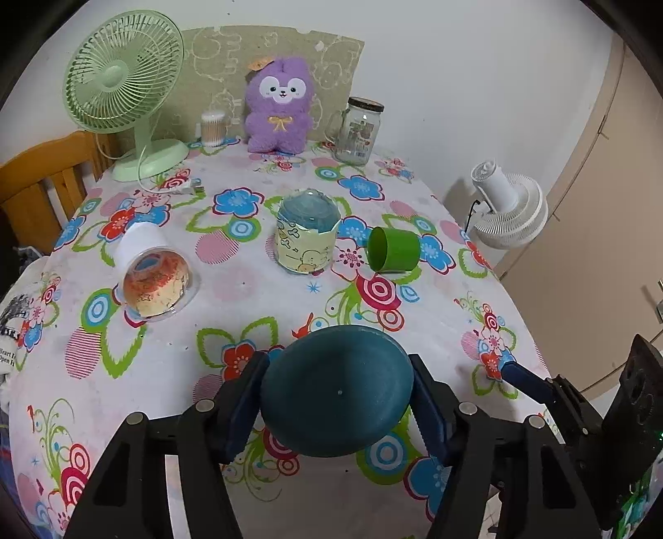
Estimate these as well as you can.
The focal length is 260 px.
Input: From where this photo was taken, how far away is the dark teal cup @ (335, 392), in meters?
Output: 0.089
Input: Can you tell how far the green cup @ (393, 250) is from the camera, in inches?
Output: 10.6
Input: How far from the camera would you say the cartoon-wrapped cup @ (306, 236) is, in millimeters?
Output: 231
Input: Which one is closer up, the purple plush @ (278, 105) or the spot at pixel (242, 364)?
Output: spot at pixel (242, 364)
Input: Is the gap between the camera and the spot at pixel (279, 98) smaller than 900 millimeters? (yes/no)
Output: yes
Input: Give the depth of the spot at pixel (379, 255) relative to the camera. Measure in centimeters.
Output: 29.9
